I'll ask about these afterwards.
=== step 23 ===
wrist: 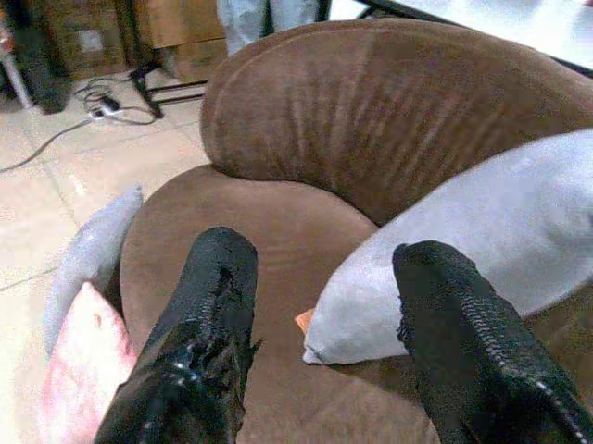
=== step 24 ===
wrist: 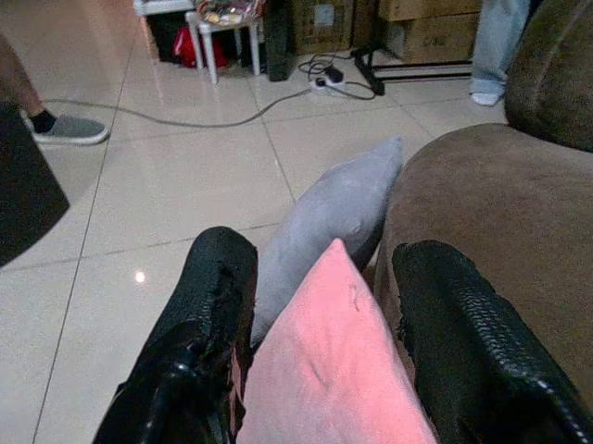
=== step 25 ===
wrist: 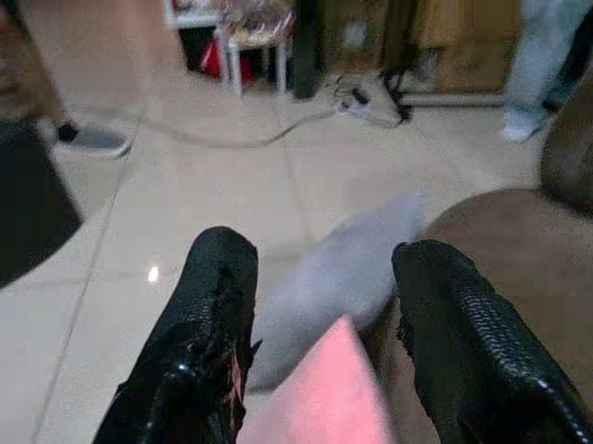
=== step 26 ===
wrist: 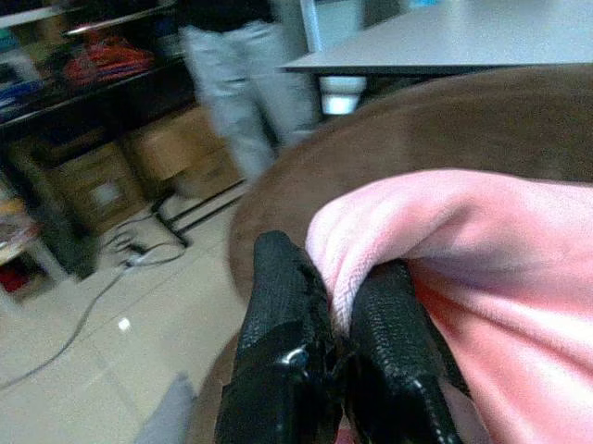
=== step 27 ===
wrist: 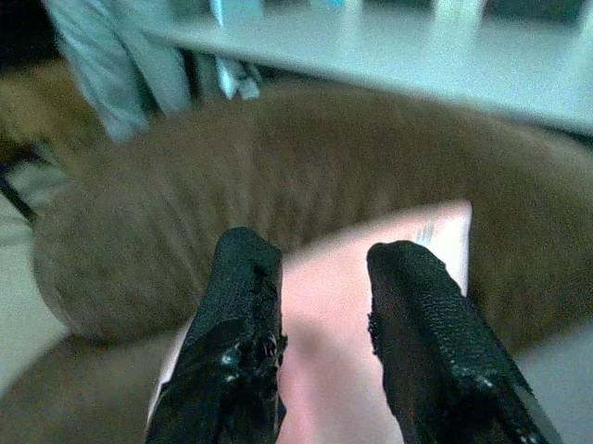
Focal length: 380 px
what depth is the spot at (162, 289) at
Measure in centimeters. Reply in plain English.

From where the picture was taken, the spot at (162, 289) is about 54.0 centimetres away.

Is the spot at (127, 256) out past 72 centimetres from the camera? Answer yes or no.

no

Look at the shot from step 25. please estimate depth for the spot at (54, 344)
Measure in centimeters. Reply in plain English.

Measured from the camera, the spot at (54, 344) is 80.8 centimetres away.

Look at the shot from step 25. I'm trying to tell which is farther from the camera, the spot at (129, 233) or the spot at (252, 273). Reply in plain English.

Comparing how far the spot at (129, 233) and the spot at (252, 273) are from the camera, the farther is the spot at (129, 233).

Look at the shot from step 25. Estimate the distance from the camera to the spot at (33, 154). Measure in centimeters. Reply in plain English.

The distance from the camera to the spot at (33, 154) is 89.6 centimetres.

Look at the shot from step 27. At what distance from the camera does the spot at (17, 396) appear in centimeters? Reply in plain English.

As far as I can tell, the spot at (17, 396) is 49.6 centimetres from the camera.

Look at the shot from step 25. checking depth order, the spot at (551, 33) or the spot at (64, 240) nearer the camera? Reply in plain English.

Of the spot at (64, 240) and the spot at (551, 33), the one nearer the lens is the spot at (64, 240).

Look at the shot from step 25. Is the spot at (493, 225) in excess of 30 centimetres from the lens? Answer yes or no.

yes

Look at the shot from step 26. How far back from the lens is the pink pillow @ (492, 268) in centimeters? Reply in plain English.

The image puts the pink pillow @ (492, 268) at a depth of 8.6 centimetres.

